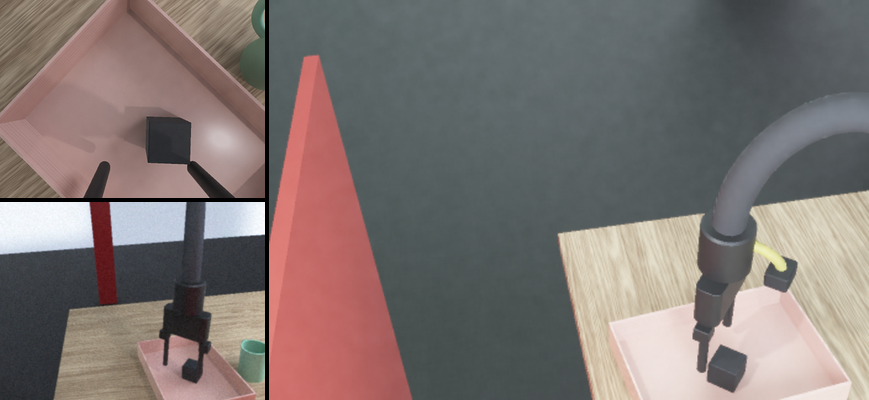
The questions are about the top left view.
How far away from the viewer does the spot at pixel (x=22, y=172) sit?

The spot at pixel (x=22, y=172) lies at roughly 197 mm from the camera.

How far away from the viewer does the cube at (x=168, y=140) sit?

The cube at (x=168, y=140) lies at roughly 146 mm from the camera.

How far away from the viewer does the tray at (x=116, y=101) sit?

The tray at (x=116, y=101) lies at roughly 189 mm from the camera.

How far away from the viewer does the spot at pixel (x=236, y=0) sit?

The spot at pixel (x=236, y=0) lies at roughly 187 mm from the camera.

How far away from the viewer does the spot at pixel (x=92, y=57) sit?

The spot at pixel (x=92, y=57) lies at roughly 190 mm from the camera.

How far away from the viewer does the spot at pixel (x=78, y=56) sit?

The spot at pixel (x=78, y=56) lies at roughly 178 mm from the camera.

